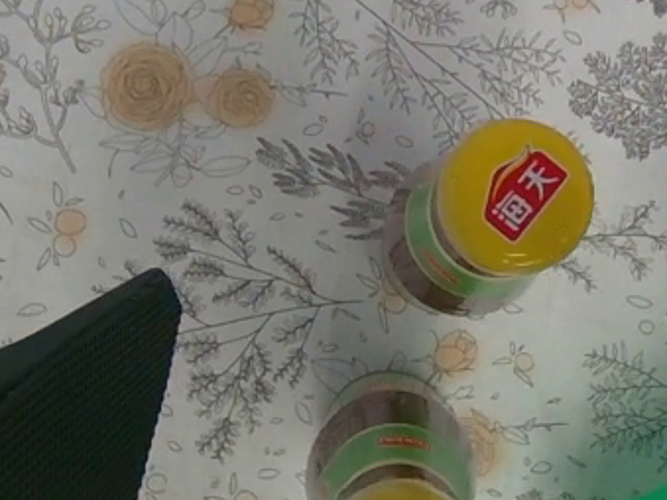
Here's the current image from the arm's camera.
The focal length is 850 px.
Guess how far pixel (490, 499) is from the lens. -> About 35.4cm.
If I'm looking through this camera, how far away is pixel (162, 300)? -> About 14.7cm.
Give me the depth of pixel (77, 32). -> About 37.7cm.
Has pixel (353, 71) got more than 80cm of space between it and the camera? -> Nope.
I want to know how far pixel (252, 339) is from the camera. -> About 36.4cm.
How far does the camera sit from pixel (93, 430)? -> About 12.0cm.
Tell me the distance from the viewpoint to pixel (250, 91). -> About 37.1cm.
